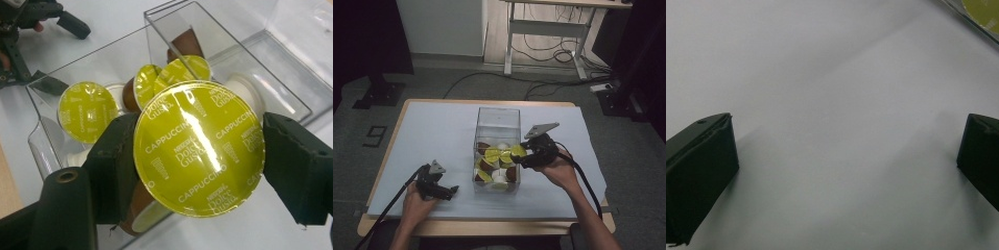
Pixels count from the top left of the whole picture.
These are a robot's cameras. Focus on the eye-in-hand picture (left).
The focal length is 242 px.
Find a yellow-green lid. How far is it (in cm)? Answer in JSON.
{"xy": [199, 148], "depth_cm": 8.9}
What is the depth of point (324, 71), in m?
0.314
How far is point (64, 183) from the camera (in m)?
0.062
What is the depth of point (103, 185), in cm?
7.0
